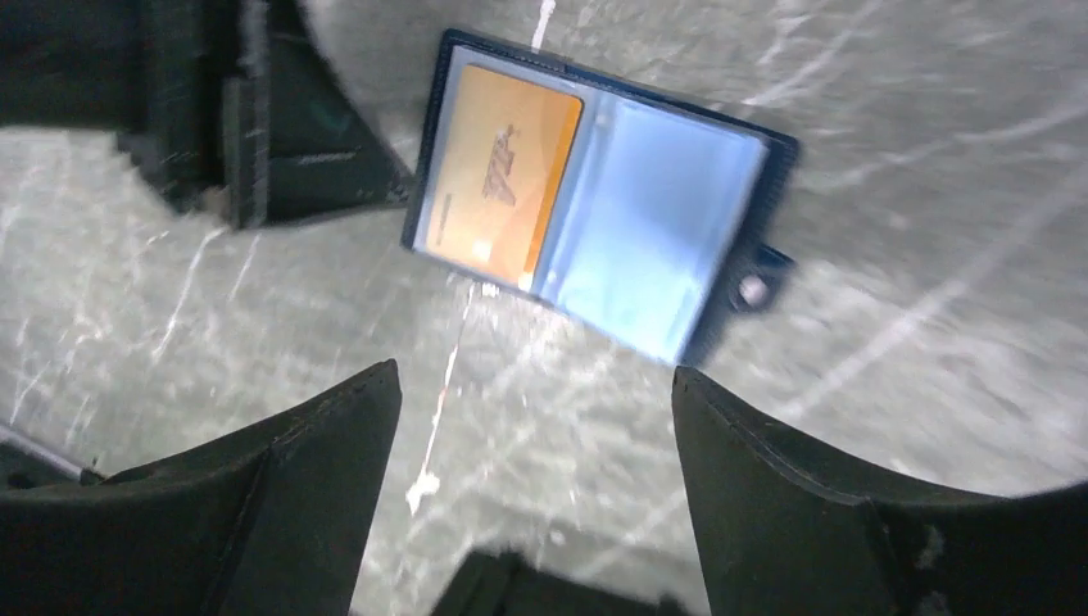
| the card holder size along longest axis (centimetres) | 17 |
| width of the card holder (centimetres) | 10 |
